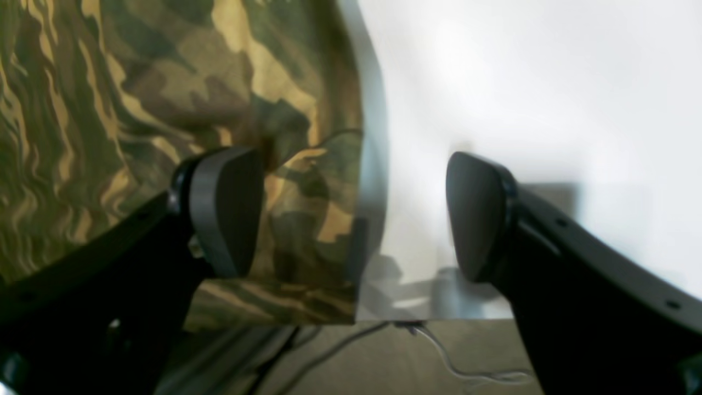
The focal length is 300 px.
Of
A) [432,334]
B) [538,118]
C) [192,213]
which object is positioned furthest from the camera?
[432,334]

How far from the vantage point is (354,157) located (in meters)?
0.118

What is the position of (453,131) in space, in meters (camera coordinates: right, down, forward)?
(0.036, -0.023, 0.106)

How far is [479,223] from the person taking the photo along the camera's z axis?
3.03 inches

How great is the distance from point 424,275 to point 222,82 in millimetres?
121

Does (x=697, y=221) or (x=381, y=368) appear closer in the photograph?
(x=697, y=221)

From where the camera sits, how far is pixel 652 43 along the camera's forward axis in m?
0.081

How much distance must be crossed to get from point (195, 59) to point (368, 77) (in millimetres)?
81

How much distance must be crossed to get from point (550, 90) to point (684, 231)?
0.192 feet

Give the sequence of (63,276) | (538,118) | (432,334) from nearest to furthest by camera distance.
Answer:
(63,276) → (538,118) → (432,334)

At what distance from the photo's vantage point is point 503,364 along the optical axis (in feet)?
2.917

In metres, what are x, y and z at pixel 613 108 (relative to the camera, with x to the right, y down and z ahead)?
(0.077, -0.026, 0.088)

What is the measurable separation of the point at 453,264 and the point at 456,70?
72mm

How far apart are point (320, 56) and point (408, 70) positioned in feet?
0.107

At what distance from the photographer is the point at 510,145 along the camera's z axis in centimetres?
10.1

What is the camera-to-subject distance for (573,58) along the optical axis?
0.088m

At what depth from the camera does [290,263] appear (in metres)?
0.135

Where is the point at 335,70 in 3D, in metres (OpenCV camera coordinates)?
(-0.006, -0.047, 0.111)

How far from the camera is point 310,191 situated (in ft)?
0.412

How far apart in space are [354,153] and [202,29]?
3.45 inches

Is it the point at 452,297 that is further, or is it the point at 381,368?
the point at 381,368

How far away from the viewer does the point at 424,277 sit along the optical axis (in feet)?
0.415

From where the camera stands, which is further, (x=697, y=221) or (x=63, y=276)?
(x=697, y=221)
